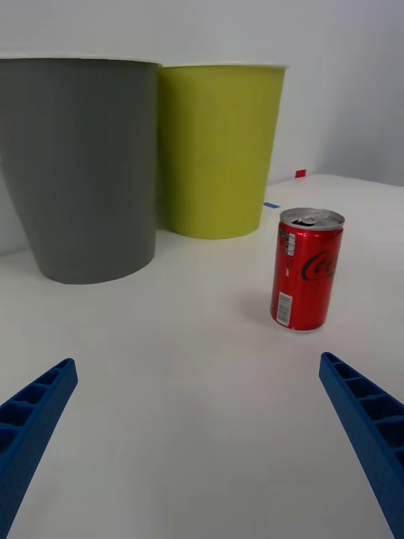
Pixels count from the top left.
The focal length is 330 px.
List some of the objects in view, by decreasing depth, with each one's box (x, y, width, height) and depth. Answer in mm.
- blue tape: [263, 202, 16, 7], 647 mm
- yellow-green bin: [159, 64, 126, 175], 416 mm
- gray bin: [0, 59, 157, 225], 307 mm
- red soda can: [271, 208, 73, 123], 258 mm

